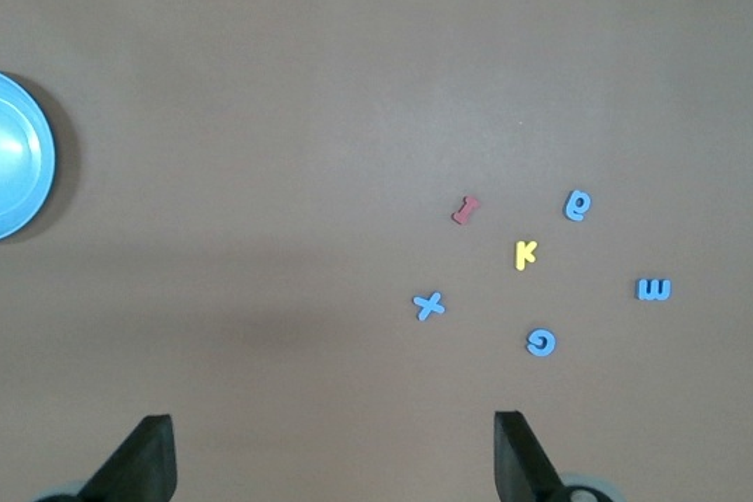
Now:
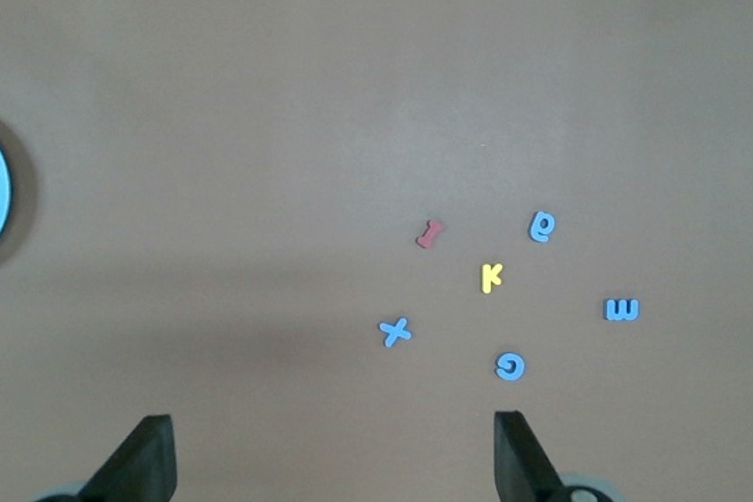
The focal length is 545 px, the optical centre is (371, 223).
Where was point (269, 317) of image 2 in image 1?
[305, 289]
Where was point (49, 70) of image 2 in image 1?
[93, 40]
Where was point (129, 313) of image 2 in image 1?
[168, 281]
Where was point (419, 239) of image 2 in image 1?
[455, 215]
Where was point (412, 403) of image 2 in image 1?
[444, 376]
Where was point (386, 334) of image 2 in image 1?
[420, 308]
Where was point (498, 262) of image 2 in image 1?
[532, 240]
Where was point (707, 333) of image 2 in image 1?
[738, 315]
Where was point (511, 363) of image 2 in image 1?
[542, 340]
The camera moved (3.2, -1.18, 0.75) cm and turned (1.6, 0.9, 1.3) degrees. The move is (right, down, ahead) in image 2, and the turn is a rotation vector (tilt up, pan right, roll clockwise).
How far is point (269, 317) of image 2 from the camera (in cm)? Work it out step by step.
Same point in image 1: (305, 289)
Lens distortion: small
With the camera's turn undone = (305, 289) rotated by (-1.6, -0.9, -1.3) degrees = (298, 306)
Disparity in x = 298 − 269 = 29 px
Pixels from centre = 298 − 371 = -73 px
Depth = (focal length × move right − pixels from centre × move ahead) ÷ disparity = (545 × 3.2 − (-73) × 0.75) ÷ 29 = (1744 − (-54.75)) ÷ 29 = 1798.75 ÷ 29 = 62.0 cm
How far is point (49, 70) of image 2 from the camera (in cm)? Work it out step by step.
Same point in image 1: (93, 40)
Lens distortion: small
With the camera's turn undone = (93, 40) rotated by (-1.6, -0.9, -1.3) degrees = (81, 62)
Disparity in x = 81 − 49 = 32 px
Pixels from centre = 81 − 371 = -290 px
Depth = (focal length × move right − pixels from centre × move ahead) ÷ disparity = (545 × 3.2 − (-290) × 0.75) ÷ 32 = (1744 − (-217.5)) ÷ 32 = 1961.5 ÷ 32 = 61.3 cm
